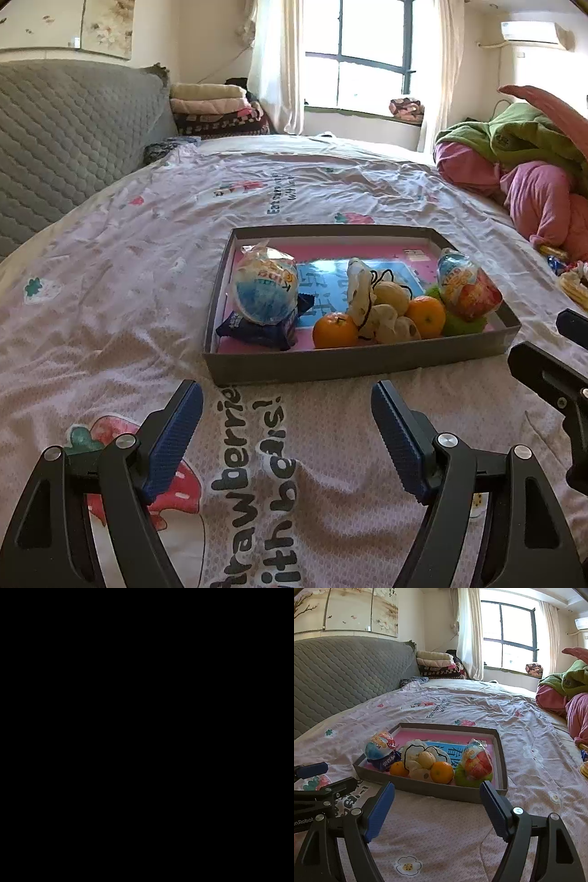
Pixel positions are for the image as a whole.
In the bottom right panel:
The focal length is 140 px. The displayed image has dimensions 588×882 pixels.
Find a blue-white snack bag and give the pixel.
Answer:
[379, 746]

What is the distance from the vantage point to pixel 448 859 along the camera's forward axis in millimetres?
119

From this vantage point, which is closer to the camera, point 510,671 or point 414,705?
point 414,705

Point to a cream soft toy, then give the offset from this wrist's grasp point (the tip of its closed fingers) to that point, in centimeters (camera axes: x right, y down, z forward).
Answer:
(421,760), offset (-3.2, -0.4, 11.0)

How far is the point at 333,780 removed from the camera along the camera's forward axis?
230 millimetres

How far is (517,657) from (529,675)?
0.82m

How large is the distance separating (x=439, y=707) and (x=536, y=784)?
1.646ft

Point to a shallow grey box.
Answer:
[430,789]

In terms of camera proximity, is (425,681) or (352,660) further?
(425,681)

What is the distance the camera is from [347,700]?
0.75 m

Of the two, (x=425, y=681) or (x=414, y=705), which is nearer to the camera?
(x=414, y=705)

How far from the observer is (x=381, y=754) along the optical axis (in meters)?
0.25

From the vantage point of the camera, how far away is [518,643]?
8.078 feet

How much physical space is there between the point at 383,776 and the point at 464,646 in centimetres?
269.0

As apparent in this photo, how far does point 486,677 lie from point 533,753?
263.3cm

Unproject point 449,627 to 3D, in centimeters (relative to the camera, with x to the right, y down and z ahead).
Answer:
(17.9, -216.4, 215.5)

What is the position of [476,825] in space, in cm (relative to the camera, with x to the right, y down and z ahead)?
(5.1, 12.7, 16.2)

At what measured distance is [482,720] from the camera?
51.0cm

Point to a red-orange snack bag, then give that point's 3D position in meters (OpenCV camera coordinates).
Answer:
(477, 760), at (0.056, 0.039, 0.209)

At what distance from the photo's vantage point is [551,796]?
0.18 metres

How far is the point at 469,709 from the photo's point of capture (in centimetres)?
61.4
